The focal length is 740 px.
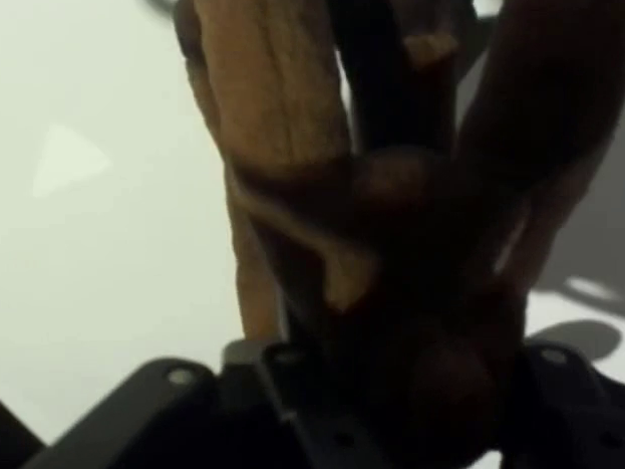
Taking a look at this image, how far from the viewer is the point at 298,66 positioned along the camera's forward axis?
0.390 ft

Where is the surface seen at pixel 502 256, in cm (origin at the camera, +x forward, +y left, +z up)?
(13.0, -3.2, -0.4)

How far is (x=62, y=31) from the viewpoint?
0.692 feet

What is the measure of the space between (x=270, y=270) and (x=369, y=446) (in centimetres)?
4.5

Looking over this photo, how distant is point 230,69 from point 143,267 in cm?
16.2

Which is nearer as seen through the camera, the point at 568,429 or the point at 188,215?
the point at 568,429

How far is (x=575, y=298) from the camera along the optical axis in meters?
0.24

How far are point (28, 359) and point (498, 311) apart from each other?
0.25 metres

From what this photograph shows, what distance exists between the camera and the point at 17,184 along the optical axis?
0.25m

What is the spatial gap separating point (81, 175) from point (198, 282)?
0.06 m

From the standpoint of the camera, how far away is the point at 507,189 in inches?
5.04

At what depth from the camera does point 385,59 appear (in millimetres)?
150

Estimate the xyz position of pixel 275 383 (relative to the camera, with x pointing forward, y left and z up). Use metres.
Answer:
(0.119, 0.006, -0.024)

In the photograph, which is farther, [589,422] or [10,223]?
[10,223]

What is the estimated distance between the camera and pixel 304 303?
129mm

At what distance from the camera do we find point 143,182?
24.3 cm

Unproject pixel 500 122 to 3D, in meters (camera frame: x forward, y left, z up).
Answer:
(0.130, -0.032, 0.019)

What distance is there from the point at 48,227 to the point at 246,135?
0.17 m

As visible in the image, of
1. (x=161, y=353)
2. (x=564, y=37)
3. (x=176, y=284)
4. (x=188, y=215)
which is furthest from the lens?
(x=161, y=353)

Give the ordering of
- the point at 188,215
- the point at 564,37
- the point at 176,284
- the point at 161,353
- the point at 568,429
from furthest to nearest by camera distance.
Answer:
the point at 161,353
the point at 176,284
the point at 188,215
the point at 564,37
the point at 568,429

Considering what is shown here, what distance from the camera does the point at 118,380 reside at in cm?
32.0

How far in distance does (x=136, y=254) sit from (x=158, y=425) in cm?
16.6

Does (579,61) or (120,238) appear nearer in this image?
(579,61)
